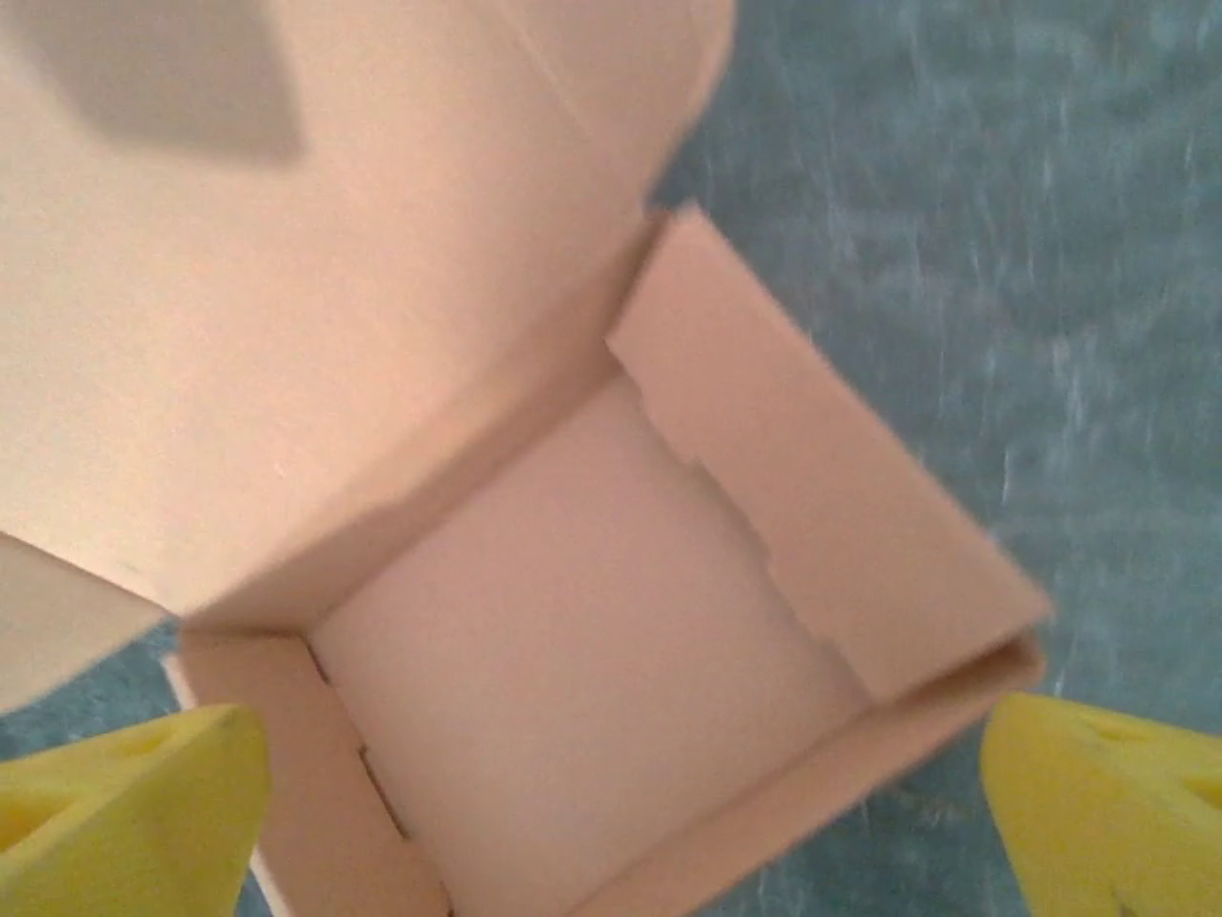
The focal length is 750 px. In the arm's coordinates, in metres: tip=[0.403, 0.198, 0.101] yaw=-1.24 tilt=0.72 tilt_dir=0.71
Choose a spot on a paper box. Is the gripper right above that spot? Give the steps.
Paper box: pixel (583, 600)
Spot straight below the gripper: (733, 678)
Offset right in the image ≈ -0.036 m
Offset up in the image ≈ 0.018 m
Image right, in the arm's axes = (cos(yaw), sin(yaw)) = (cos(-1.24), sin(-1.24)) = (0.325, -0.946)
Image up, in the arm's axes = (-sin(yaw), cos(yaw)) = (0.946, 0.325)
Move = offset right * image right + offset up * image up = -0.036 * (0.325, -0.946) + 0.018 * (0.946, 0.325) = (0.005, 0.040) m
Target = tip + move = (0.403, 0.198) + (0.005, 0.040) = (0.408, 0.238) m
Distance to move = sqrt(0.005^2 + 0.040^2) = 0.040 m
Lined up (within 0.02 m)? 0.040 >= 0.02, so no
